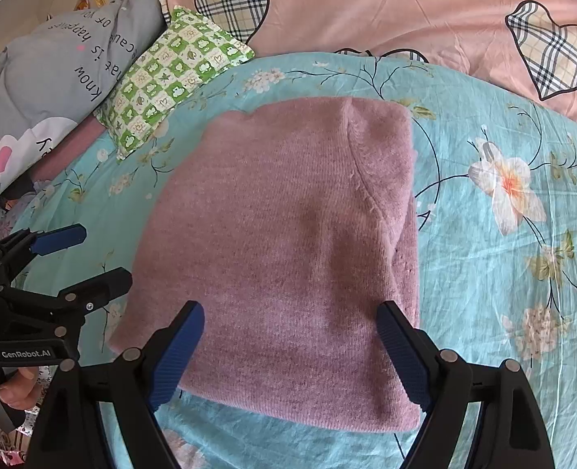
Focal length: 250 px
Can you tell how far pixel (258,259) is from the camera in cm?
Depth: 16 centimeters.
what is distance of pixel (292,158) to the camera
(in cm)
19 centimeters.
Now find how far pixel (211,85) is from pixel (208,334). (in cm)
Looks like 45 centimeters.
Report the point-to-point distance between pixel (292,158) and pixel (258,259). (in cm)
The distance is about 8 centimeters.
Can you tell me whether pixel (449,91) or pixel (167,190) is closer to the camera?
Looks like pixel (167,190).
